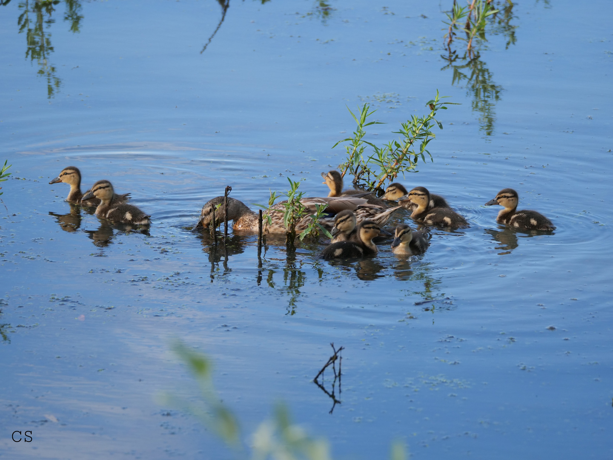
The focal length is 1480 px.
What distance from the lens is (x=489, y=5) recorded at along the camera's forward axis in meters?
25.2

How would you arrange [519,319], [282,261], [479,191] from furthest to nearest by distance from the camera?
[479,191] > [282,261] > [519,319]

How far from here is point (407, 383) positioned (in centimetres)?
830

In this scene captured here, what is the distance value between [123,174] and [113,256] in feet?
15.1

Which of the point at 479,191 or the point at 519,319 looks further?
the point at 479,191

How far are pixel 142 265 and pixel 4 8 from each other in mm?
16988

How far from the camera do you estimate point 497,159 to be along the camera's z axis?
57.5 ft

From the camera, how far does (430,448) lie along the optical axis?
7.21m

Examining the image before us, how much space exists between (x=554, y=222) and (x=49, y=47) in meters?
11.7

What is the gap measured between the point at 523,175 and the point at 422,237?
402cm

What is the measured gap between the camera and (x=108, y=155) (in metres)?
17.5

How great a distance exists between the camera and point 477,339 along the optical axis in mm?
9422

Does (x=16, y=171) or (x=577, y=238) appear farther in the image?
(x=16, y=171)

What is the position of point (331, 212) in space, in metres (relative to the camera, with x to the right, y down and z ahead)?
(0.25, -0.17, 14.50)

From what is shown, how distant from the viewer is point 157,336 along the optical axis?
9.27 metres

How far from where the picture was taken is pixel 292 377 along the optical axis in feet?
27.5

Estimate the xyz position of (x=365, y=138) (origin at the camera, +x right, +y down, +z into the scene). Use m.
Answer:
(0.73, -1.14, 18.45)

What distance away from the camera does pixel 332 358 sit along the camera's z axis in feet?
26.8

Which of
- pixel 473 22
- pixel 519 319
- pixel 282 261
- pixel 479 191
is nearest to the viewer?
pixel 519 319

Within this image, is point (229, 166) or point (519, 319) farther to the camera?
point (229, 166)

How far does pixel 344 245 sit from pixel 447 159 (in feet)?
18.2

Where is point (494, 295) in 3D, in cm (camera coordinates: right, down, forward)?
(138, 48, 1089)

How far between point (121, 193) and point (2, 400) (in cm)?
799
